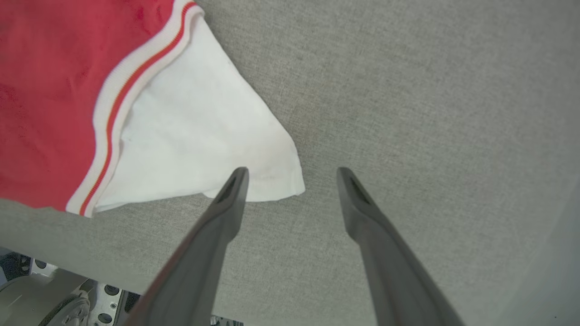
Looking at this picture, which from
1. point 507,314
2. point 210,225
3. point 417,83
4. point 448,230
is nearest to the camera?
point 210,225

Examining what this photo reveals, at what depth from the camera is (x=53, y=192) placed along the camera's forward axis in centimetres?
14.4

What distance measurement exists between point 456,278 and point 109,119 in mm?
295

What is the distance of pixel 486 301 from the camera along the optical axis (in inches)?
7.66

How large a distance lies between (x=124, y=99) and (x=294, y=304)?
0.659 feet

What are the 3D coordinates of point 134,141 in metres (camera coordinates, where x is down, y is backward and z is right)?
(-0.012, -0.145, -0.104)

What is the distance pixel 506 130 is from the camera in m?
0.161

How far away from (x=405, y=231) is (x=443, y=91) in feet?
0.351

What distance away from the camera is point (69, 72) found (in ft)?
0.433

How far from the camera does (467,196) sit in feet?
0.552

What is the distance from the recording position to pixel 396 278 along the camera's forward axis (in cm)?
6.1

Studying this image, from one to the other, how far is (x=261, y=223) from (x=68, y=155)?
139mm

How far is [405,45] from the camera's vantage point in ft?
0.470

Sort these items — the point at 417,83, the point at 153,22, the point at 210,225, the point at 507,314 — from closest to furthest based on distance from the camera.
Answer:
the point at 210,225 → the point at 153,22 → the point at 417,83 → the point at 507,314

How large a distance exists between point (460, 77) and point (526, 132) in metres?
0.076

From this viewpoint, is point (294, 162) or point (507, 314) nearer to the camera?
point (294, 162)

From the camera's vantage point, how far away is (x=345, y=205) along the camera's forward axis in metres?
0.090

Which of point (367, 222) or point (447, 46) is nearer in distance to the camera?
point (367, 222)

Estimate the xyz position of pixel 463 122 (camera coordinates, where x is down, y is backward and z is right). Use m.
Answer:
(-0.028, -0.157, 0.127)

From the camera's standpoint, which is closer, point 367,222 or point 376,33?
point 367,222

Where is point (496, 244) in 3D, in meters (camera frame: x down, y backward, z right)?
(0.073, -0.181, 0.179)

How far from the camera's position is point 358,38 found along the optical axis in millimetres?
140

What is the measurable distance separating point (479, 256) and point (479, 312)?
6.8 centimetres
